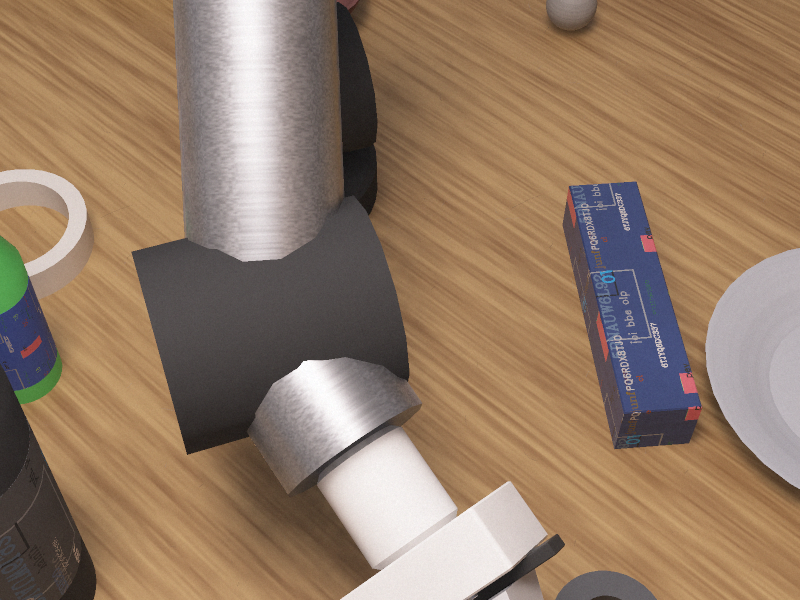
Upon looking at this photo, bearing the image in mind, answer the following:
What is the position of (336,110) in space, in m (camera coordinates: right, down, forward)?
(-0.028, -0.084, 0.527)

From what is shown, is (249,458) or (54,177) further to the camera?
(54,177)

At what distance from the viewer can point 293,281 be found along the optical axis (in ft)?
1.638

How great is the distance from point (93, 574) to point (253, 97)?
298mm

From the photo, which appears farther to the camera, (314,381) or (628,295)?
(628,295)

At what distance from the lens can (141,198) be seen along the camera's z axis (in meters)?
0.831

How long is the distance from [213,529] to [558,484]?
200 millimetres

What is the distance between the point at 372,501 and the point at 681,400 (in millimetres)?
250

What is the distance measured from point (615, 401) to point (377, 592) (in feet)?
0.805

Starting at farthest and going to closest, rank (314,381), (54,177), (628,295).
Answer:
(54,177)
(628,295)
(314,381)

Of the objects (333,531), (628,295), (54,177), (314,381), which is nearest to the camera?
(314,381)

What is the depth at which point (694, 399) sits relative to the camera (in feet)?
2.236

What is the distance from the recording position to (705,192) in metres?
0.835

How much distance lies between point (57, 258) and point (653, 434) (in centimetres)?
39.0

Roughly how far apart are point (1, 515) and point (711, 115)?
588mm

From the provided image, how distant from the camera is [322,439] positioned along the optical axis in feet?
1.624

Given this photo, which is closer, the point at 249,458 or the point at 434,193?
the point at 249,458

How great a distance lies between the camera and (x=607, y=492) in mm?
690

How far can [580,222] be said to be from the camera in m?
0.764

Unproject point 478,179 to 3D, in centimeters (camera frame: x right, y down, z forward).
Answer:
(5.6, -8.5, 84.3)

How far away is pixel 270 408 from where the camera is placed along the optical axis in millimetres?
503

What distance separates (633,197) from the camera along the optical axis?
77.7 centimetres

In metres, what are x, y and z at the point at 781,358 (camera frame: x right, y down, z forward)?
(0.238, 0.037, 0.744)
